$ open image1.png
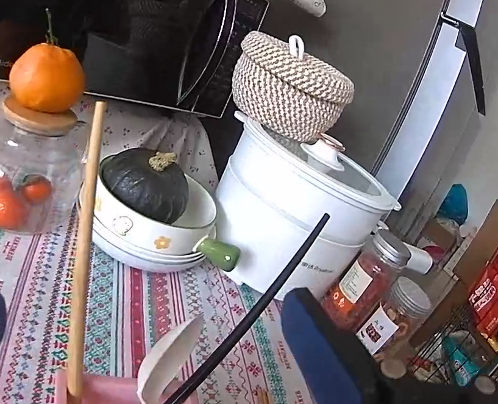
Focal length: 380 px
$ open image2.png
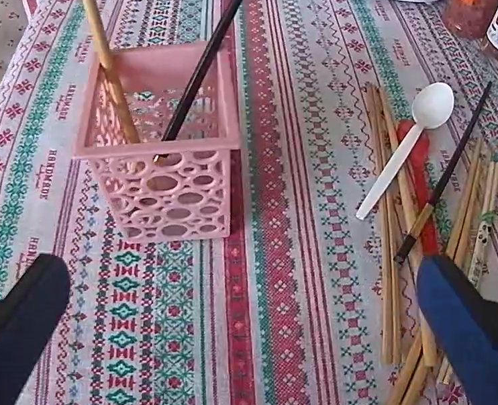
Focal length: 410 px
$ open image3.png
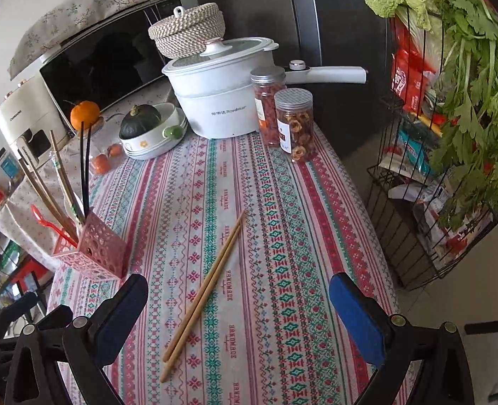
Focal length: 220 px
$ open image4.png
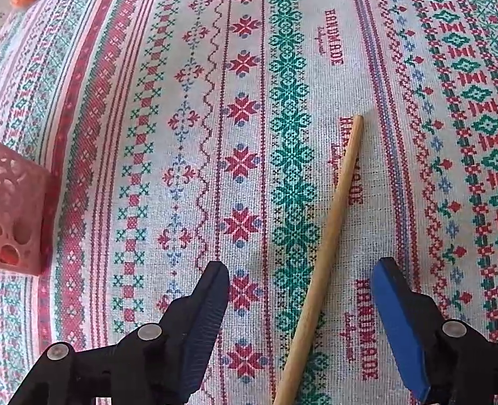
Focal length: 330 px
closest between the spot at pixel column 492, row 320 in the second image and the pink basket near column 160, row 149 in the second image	the spot at pixel column 492, row 320 in the second image
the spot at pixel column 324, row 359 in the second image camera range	8.9 in
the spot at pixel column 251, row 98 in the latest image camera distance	6.1 in
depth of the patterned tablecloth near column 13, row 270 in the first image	11.5 in
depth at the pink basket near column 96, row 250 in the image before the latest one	9.6 in
